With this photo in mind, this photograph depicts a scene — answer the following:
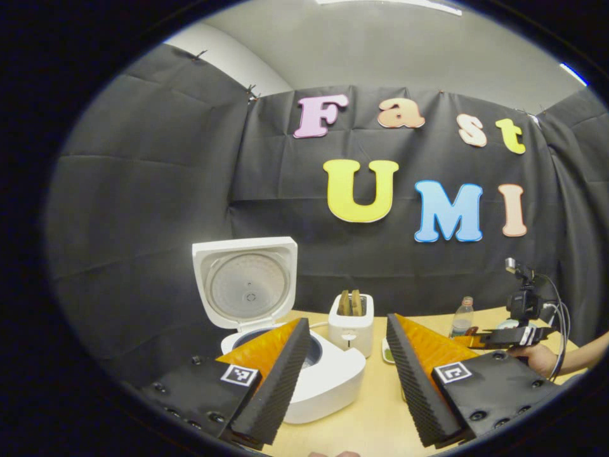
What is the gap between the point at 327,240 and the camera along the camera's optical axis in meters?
0.967

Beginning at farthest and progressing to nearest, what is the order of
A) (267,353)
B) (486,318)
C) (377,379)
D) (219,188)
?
(219,188) → (486,318) → (377,379) → (267,353)

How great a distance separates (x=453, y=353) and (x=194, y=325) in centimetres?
106.8

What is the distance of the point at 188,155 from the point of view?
79.9 centimetres

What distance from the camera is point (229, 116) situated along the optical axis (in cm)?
97.6

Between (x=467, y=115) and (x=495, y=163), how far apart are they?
349mm

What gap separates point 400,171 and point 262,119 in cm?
88.0

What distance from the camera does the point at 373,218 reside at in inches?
35.32

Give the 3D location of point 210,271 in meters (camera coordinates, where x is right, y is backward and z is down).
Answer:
(-0.208, -0.402, 0.102)

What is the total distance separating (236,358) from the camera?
3.36 inches

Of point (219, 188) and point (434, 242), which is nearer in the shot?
point (434, 242)

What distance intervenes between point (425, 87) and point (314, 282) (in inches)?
58.23

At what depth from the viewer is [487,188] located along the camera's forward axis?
0.667 meters

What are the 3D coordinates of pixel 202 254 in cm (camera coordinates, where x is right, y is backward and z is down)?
(-21.0, -37.4, 5.6)

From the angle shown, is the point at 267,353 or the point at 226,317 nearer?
the point at 267,353

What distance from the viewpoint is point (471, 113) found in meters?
0.658

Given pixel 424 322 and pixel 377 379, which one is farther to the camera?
pixel 424 322

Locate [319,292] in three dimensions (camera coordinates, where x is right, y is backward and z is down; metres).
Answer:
(0.067, -0.988, 0.369)

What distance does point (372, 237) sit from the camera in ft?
2.952

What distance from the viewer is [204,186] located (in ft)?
2.992

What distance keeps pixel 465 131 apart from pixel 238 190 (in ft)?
4.265

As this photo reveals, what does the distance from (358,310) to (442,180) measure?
0.758 m

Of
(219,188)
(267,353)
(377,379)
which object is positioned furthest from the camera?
(219,188)
